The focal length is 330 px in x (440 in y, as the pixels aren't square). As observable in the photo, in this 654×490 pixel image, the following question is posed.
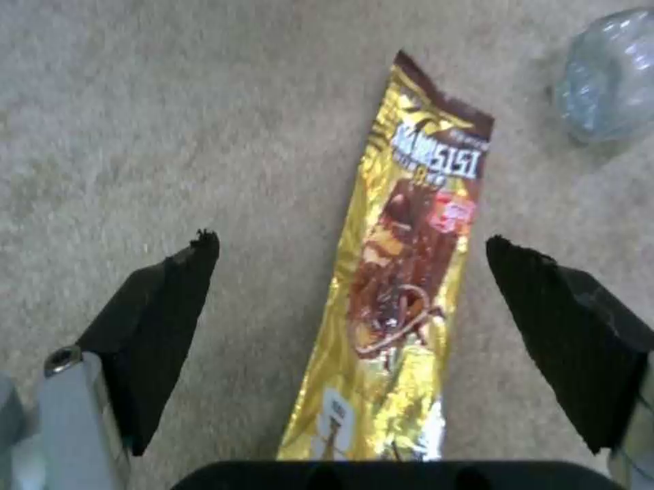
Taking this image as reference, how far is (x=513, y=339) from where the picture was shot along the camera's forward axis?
18.2 centimetres

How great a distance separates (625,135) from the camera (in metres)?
0.23

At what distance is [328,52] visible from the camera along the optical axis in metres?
0.22

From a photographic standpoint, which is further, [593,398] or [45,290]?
[45,290]

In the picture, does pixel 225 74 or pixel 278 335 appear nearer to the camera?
pixel 278 335

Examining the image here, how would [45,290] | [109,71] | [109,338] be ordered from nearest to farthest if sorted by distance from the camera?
[109,338] → [45,290] → [109,71]

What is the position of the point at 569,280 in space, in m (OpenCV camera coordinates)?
(0.065, 0.007, 0.088)

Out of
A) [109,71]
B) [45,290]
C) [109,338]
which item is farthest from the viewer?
[109,71]

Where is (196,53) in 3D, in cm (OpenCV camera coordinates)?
(-7.8, -8.6, 19.7)

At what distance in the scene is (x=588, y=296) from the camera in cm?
8.4

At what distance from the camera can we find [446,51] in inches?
9.40

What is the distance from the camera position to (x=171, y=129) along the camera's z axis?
179 mm

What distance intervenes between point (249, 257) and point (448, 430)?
0.382 ft

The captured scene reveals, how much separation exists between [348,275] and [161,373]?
0.09 m

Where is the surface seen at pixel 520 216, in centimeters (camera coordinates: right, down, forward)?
(12.1, -1.4, 20.8)

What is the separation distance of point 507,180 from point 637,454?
6.62 inches

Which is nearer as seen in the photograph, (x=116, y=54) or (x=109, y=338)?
(x=109, y=338)

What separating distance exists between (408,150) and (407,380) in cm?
9.9

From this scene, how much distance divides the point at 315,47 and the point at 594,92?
18.5 centimetres

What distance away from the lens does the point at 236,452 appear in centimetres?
14.1

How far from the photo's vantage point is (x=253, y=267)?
0.543 feet

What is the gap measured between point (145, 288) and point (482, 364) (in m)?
0.16

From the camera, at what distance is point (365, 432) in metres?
0.14
